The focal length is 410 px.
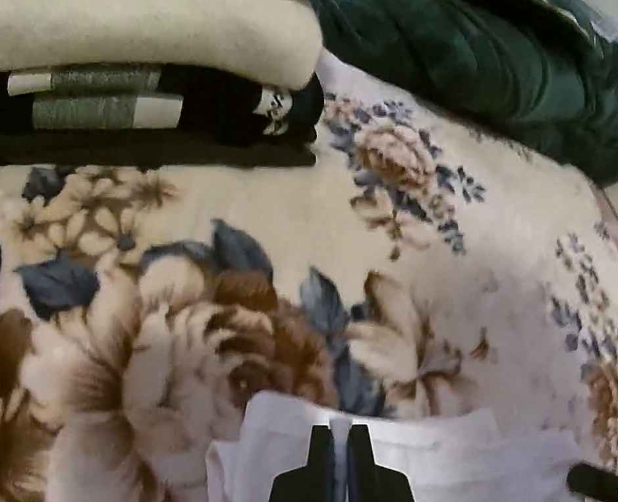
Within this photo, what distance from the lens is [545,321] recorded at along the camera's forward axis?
0.369 meters

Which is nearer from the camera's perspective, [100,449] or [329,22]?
[100,449]

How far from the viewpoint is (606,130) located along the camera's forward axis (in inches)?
25.04

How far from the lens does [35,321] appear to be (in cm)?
18.4

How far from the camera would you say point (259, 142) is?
1.040ft

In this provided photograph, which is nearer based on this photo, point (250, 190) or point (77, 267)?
point (77, 267)

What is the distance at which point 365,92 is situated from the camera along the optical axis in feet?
1.538

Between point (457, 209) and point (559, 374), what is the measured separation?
201 millimetres

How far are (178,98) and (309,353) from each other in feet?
0.636

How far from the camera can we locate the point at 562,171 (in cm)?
65.5

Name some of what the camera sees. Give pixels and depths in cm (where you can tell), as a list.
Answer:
- shirt (464, 475)
- green blanket (497, 34): 45.0 cm
- bed (213, 212): 28.2 cm

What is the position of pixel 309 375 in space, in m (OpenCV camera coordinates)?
(0.000, 0.076, 0.239)

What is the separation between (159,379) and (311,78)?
0.234 m

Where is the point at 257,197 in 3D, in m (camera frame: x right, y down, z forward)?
(-0.040, -0.042, 0.308)

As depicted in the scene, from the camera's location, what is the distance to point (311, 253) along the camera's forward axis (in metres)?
0.296

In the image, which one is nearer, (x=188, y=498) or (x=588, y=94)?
(x=188, y=498)

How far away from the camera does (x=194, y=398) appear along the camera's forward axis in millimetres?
199

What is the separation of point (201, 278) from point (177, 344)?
0.048 metres
